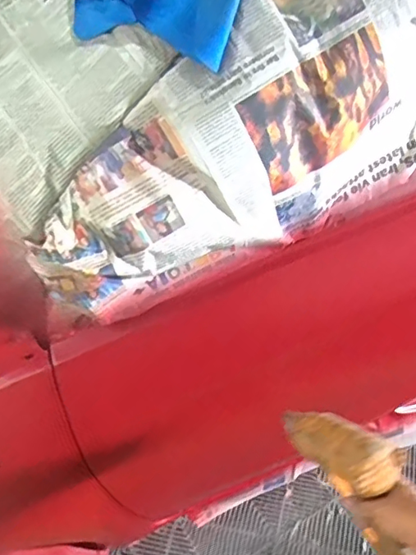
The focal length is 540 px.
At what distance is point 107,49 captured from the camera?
2.153ft

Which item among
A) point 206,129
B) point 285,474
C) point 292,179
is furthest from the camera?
point 285,474

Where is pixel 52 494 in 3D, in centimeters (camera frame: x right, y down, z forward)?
(-26.9, 38.0, 95.0)

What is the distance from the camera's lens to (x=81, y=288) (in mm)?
652

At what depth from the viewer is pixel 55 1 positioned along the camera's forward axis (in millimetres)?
747

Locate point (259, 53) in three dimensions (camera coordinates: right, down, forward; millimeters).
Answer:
(60, -247, 619)

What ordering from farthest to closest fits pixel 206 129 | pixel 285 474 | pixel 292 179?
pixel 285 474 → pixel 292 179 → pixel 206 129

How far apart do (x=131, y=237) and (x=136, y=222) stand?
0.058ft

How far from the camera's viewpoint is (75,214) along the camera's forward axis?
0.637 m

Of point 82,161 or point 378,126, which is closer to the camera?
point 82,161

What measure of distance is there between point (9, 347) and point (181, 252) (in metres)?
0.271

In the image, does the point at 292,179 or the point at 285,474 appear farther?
the point at 285,474

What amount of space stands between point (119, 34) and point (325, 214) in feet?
1.133

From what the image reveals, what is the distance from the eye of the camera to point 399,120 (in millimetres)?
727

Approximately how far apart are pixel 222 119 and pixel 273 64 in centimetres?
8.3

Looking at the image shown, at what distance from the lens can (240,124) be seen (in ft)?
2.056

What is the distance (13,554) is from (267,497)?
0.736 m

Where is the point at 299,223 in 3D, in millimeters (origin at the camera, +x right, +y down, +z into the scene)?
(132, -75, 762)

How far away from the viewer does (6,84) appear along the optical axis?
0.703 metres

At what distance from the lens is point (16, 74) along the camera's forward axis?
70.0 cm

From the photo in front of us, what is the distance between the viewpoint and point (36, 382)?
30.28 inches

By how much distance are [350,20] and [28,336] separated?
55.8 centimetres
